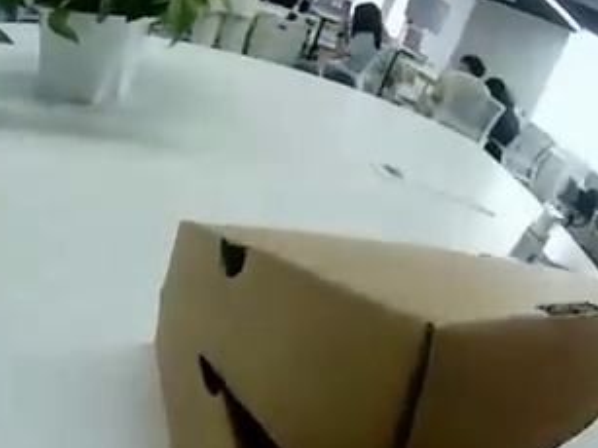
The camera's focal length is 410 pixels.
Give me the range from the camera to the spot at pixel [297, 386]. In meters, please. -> Approx. 0.09 metres.
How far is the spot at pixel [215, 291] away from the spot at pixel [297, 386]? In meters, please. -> Approx. 0.06 metres.
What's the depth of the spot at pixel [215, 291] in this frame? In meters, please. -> Approx. 0.14 metres.
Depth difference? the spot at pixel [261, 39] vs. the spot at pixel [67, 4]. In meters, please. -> Approx. 2.69 metres.
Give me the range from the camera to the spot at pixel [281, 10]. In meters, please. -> Approx. 3.20 metres.
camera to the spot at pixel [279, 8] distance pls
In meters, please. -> Approx. 3.27 metres.
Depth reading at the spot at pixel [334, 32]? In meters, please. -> Approx. 3.31 metres.
